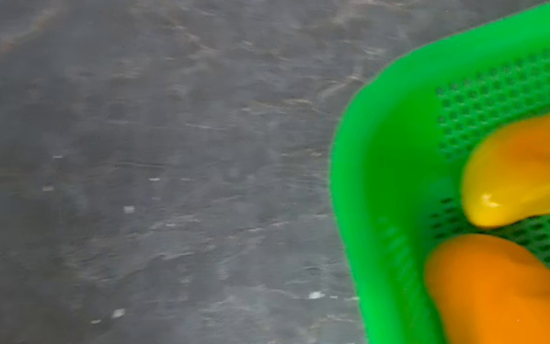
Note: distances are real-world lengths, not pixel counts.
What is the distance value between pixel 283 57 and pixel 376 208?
0.18 m

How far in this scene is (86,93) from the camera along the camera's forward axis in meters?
0.42

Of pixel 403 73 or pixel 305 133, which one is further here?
pixel 305 133

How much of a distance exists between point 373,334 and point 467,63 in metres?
0.13

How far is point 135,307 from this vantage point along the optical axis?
0.34m

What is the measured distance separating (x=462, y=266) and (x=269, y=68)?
207 mm

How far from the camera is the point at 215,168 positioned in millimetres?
361

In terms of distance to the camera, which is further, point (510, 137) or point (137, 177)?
point (137, 177)

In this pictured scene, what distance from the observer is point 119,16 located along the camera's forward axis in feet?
1.43

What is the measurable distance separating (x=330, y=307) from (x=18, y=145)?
10.98 inches

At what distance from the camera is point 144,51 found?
0.41 metres

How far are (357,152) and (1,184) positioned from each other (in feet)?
1.00

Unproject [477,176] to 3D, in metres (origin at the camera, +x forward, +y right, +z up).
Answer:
(0.252, 0.114, -0.002)

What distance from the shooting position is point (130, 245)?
36.0 cm

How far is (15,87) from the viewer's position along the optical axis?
442 mm

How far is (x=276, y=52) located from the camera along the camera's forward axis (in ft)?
1.24

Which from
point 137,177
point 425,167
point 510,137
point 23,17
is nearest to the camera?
point 510,137

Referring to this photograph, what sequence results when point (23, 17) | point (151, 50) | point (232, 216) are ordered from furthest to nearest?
point (23, 17) → point (151, 50) → point (232, 216)

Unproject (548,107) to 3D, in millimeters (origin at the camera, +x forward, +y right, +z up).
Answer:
(255, 159, 35)

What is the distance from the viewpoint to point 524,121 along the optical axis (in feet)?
0.83

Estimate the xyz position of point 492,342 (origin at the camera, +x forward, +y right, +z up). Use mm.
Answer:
(214, 105, -77)

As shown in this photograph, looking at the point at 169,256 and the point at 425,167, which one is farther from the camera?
the point at 169,256

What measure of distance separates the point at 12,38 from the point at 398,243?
38.5cm
